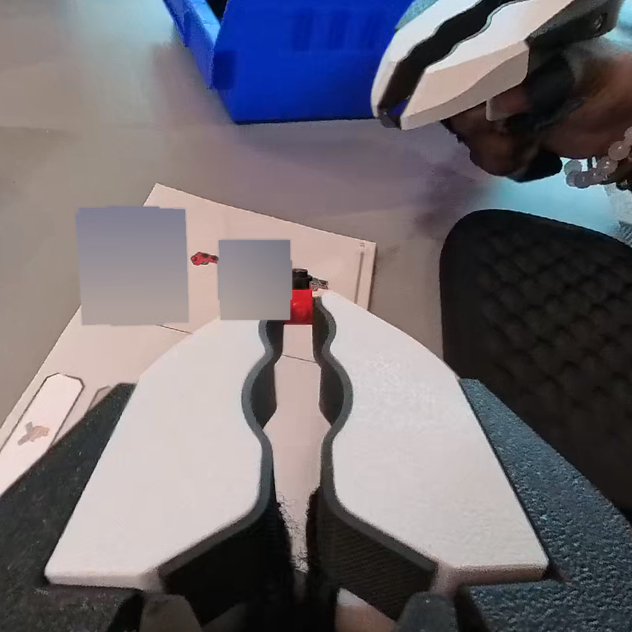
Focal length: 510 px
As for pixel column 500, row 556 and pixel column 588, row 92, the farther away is pixel column 588, row 92.
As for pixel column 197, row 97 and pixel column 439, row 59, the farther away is pixel column 197, row 97.
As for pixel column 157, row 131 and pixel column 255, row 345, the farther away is pixel column 157, row 131.
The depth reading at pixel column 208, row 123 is 34.5cm.
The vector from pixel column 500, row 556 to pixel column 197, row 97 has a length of 37.0cm.
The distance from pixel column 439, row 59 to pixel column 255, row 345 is 19.1cm.
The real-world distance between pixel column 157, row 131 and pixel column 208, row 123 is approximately 3.7cm.
